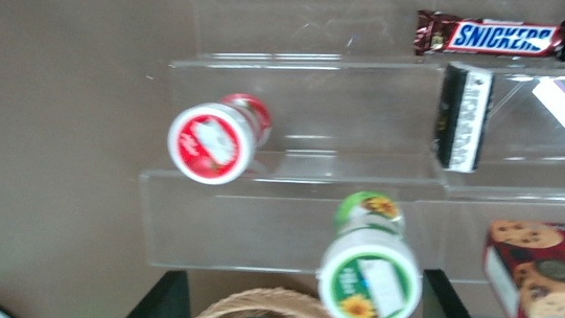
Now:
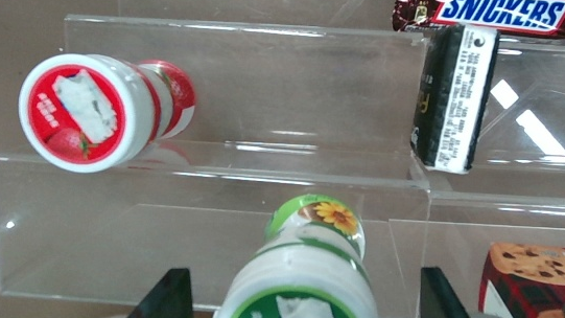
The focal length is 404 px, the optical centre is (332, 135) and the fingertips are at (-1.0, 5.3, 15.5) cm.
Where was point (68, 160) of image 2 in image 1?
[204, 176]
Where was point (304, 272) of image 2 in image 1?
[373, 244]
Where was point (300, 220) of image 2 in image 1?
[362, 211]
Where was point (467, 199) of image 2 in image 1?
[474, 190]
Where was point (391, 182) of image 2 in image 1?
[418, 180]
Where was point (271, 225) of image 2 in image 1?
[341, 214]
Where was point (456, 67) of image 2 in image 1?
[463, 100]
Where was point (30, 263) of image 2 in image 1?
[172, 244]
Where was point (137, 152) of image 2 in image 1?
[246, 167]
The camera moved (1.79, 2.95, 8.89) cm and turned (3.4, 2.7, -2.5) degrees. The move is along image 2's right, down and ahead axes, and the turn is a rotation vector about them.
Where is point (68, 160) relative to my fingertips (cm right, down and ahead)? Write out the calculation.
Same point in image 1: (204, 176)
Lens distortion: small
Without the rotation = (204, 176) rotated by (-3.4, -2.7, 2.5) degrees = (179, 195)
Shift in x = 179 − 68 = 111 px
Pixels from centre = 179 − 332 = -153 px
Depth = (focal length × move right − pixels from centre × move ahead) / shift = (404 × 1.79 − (-153) × 8.89) / 111 = (723.16 − (-1360.17)) / 111 = 2083.33 / 111 = 18.8 cm
Right of the camera ≈ -12.5 cm
Down from the camera ≈ 1.2 cm
Offset = (right, down, depth) − fingertips = (-12.5, 1.2, 18.8) − (-1.0, 5.3, 15.5) = (-11.5, -4.1, 3.3) cm
Is that point where the fingertips would close? no
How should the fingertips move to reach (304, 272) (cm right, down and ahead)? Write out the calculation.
Same point in image 1: (373, 244)
Lens distortion: small
Without the rotation = (373, 244) rotated by (-3.4, -2.7, 2.5) degrees = (349, 271)
Shift in x = 349 − 304 = 45 px
Pixels from centre = 349 − 332 = 17 px
Depth = (focal length × move right − pixels from centre × move ahead) / shift = (404 × 1.79 − 17 × 8.89) / 45 = (723.16 − 151.13) / 45 = 572.03 / 45 = 12.7 cm
Right of the camera = (x − centre x) × depth / focal length = (304 − 332) × 12.7 / 404 = -0.9 cm
Down from the camera = (y − centre y) × depth / focal length = (272 − 135) × 12.7 / 404 = 4.3 cm
Offset = (right, down, depth) − fingertips = (-0.9, 4.3, 12.7) − (-1.0, 5.3, 15.5) = (0.1, -1.0, -2.8) cm
Is that point where the fingertips would close? maybe
